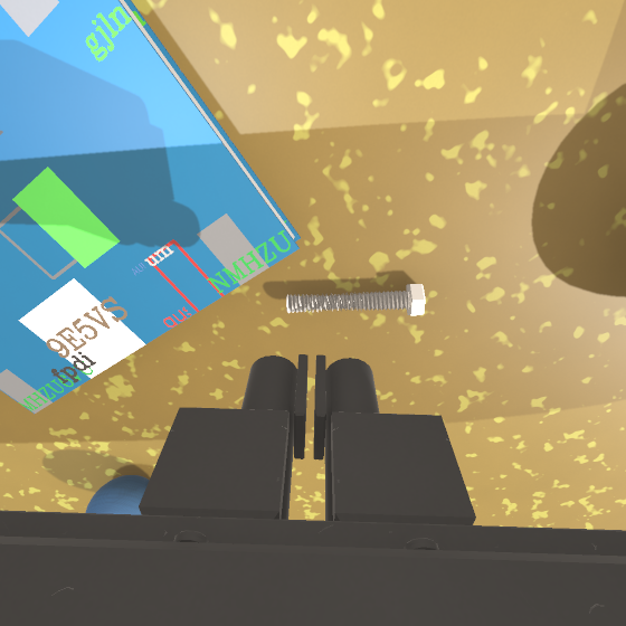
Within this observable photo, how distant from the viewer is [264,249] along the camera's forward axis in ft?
0.470

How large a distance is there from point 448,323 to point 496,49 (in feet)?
0.327

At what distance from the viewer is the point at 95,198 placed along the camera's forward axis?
135mm

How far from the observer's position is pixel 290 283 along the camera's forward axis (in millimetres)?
163

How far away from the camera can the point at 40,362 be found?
17.4 centimetres

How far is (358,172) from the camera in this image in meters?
0.139

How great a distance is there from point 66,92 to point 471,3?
122 millimetres

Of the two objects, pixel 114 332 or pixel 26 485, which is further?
pixel 26 485

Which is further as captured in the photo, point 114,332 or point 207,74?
point 114,332

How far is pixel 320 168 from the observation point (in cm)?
13.9

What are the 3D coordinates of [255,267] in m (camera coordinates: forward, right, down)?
(0.147, -0.022, -0.017)

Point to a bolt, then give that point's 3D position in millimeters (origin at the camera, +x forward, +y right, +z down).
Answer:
[363,301], at (157, 20, -5)

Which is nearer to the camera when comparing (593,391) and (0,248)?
(0,248)

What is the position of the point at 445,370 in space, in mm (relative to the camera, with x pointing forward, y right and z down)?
(186, 63, 27)

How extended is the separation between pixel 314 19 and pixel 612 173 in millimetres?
113

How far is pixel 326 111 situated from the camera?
129 millimetres

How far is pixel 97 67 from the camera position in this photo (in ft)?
0.375

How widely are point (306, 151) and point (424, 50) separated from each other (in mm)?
46
